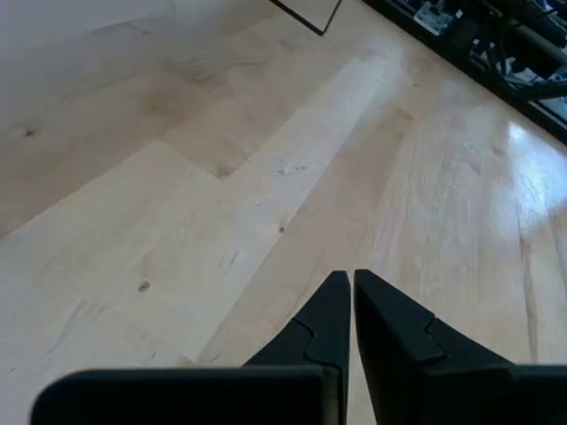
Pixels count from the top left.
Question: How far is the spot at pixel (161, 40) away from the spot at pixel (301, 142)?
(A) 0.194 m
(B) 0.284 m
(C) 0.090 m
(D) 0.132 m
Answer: D

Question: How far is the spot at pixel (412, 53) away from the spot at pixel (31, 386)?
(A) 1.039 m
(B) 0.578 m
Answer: B

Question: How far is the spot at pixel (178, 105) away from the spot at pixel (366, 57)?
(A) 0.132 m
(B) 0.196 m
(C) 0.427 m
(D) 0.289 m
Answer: D

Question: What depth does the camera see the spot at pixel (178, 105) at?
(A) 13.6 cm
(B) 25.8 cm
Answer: B

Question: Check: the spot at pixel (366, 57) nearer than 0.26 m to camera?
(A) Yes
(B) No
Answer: B

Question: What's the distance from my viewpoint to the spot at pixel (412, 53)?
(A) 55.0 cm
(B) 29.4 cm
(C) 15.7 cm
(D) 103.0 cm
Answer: A

